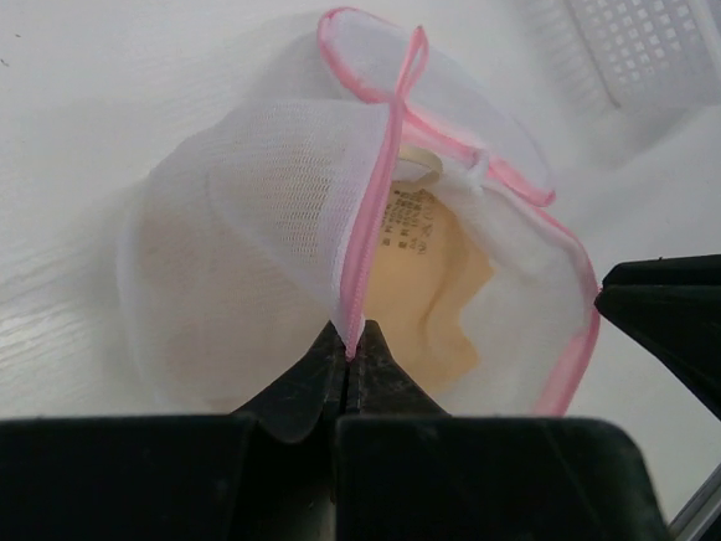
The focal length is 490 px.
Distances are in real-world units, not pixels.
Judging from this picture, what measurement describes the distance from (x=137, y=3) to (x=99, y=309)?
15.5 cm

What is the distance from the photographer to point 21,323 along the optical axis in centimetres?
21.9

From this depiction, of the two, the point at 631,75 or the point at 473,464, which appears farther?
the point at 631,75

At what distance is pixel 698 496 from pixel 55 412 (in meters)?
0.530

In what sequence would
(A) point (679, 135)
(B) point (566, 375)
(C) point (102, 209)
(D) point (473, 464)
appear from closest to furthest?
(D) point (473, 464)
(B) point (566, 375)
(C) point (102, 209)
(A) point (679, 135)

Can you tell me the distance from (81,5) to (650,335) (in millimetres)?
289

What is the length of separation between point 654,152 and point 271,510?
0.501m

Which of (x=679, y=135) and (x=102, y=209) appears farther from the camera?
(x=679, y=135)

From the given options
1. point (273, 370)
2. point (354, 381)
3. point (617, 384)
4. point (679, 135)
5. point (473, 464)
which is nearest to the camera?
point (473, 464)

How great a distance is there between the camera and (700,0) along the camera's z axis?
13.08 inches

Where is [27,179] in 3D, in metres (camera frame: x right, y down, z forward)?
(-0.151, -0.041, 0.223)

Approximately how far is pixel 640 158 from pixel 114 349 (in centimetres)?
44.2

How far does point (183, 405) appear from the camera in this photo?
25.1cm

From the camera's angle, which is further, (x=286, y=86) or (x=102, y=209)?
(x=286, y=86)

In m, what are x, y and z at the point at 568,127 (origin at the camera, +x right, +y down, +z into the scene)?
(0.170, -0.116, 0.389)

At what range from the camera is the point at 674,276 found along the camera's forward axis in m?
0.170

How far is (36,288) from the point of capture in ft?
0.730

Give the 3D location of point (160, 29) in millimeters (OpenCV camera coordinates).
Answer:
(-103, -124, 251)

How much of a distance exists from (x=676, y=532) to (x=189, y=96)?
526mm

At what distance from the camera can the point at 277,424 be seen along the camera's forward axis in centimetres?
7.1

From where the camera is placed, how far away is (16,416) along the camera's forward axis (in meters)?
0.216

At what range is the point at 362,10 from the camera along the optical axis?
306 millimetres

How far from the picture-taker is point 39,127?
225 mm
